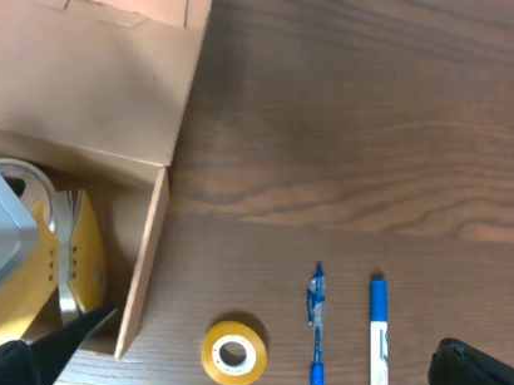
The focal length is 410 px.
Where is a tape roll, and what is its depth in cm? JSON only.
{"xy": [237, 375], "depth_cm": 35.0}
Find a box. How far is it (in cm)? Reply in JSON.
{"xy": [45, 85], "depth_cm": 29.0}
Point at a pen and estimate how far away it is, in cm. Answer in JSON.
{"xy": [315, 296], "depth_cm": 37.7}
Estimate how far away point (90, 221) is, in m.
0.312
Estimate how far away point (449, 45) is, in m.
0.436
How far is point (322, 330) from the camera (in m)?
0.380
